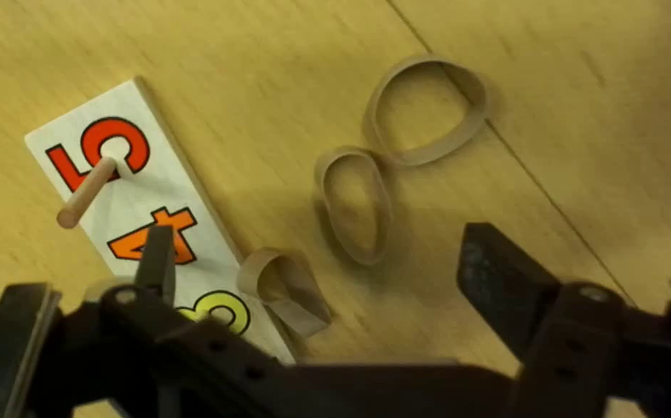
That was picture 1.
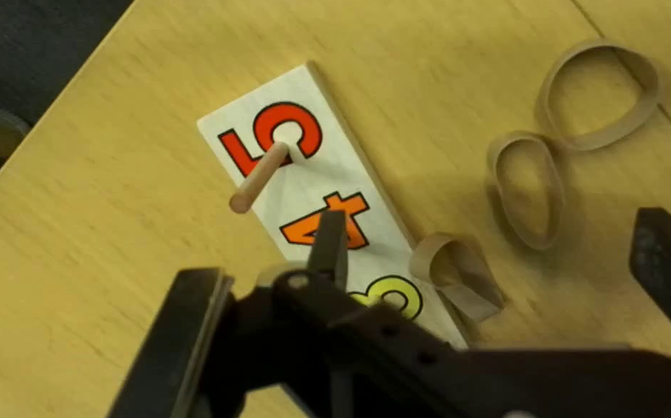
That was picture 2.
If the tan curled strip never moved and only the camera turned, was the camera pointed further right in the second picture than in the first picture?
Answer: no
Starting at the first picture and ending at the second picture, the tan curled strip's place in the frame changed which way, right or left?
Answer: right
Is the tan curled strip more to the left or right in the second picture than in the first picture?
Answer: right
